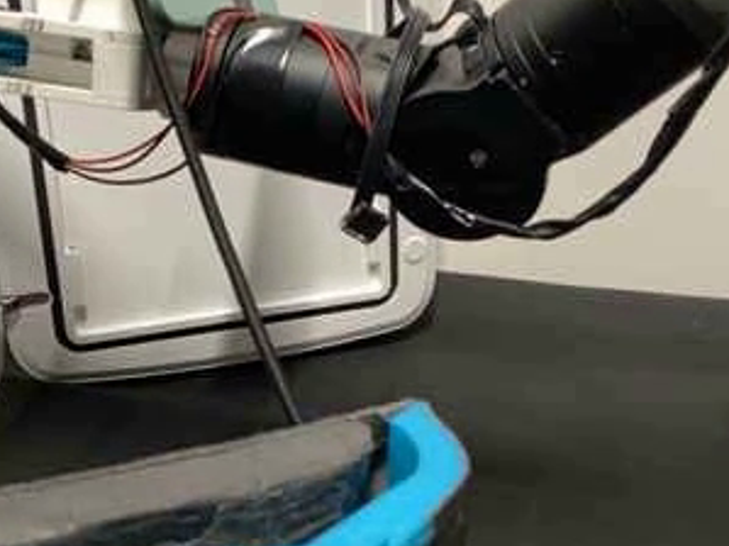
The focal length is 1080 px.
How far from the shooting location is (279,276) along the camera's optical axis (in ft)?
2.16

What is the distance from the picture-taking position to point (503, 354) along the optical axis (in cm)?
65.8

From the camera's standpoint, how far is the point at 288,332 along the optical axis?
0.66 meters

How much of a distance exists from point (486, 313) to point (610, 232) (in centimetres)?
10.4

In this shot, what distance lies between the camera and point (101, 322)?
62.6 centimetres

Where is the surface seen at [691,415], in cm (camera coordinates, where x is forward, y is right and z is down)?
(57.7, 16.7, 7.4)

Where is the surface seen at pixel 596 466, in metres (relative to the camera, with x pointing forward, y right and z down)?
(0.529, 0.110, 0.093)

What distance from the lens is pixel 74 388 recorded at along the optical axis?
0.63 metres

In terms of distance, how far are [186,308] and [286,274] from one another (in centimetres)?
6.4

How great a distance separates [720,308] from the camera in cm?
72.2

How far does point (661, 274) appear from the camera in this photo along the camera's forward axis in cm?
75.0

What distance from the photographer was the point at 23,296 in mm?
602

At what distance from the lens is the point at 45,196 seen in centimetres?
59.3

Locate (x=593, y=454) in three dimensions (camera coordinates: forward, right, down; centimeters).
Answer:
(54.0, 11.1, 8.9)
